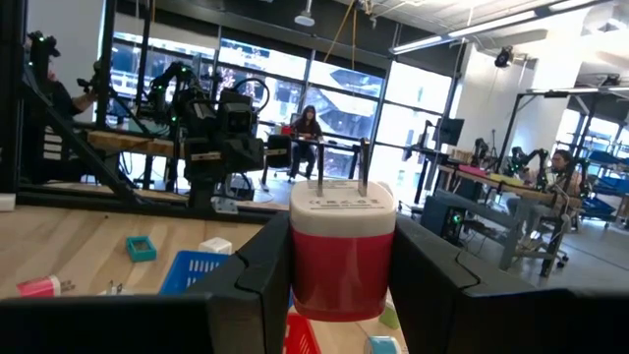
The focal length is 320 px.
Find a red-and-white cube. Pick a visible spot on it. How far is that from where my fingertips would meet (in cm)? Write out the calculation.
Where the fingertips would meet: at (343, 228), depth ≈ 10.9 cm
Red-and-white cube: at (343, 258), depth ≈ 8.9 cm
Forward = object depth − fingertip depth = 8.9 − 10.9 = -2.0 cm
Right of the fingertips ≈ -0.2 cm
Down from the fingertips ≈ 0.5 cm
Straight-line distance = √(forward² + right² + down²) = √((-2.0)² + (-0.2)² + 0.5²) = 2.1 cm
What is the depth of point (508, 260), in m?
2.953
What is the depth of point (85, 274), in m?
0.440
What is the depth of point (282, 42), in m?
4.169
